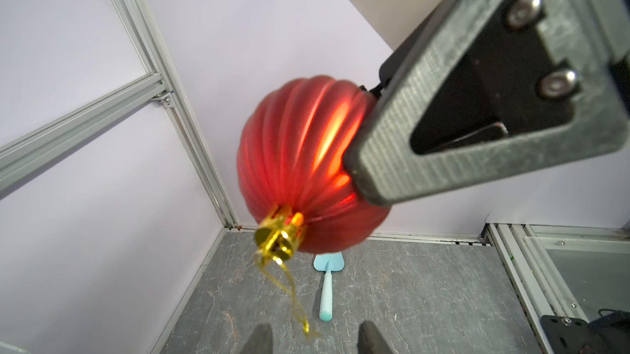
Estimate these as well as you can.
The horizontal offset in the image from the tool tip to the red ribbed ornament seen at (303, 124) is 0.2 cm left.
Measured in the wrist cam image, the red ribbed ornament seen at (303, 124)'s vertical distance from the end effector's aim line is 7.6 cm up.
